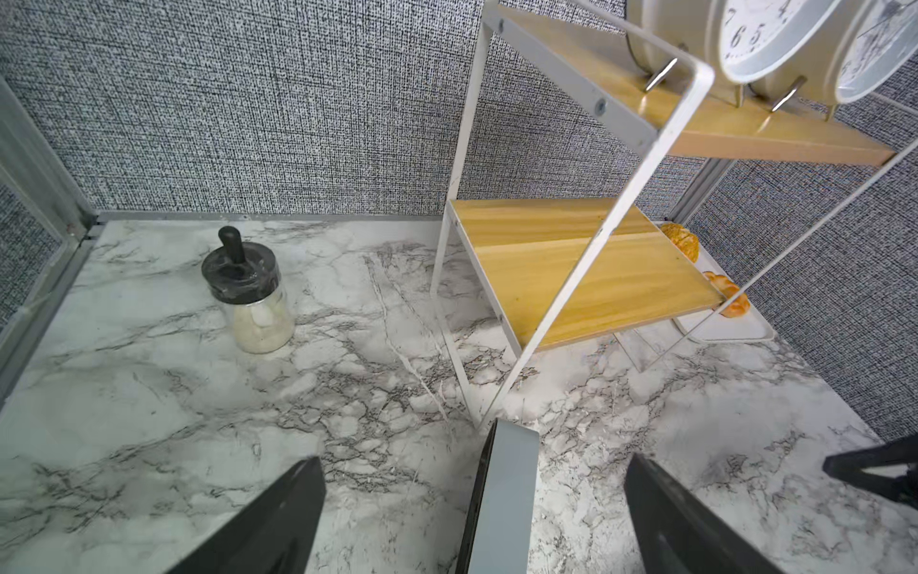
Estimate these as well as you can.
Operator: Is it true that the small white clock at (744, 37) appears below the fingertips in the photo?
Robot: Nope
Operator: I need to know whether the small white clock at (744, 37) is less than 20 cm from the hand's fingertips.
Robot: Nope
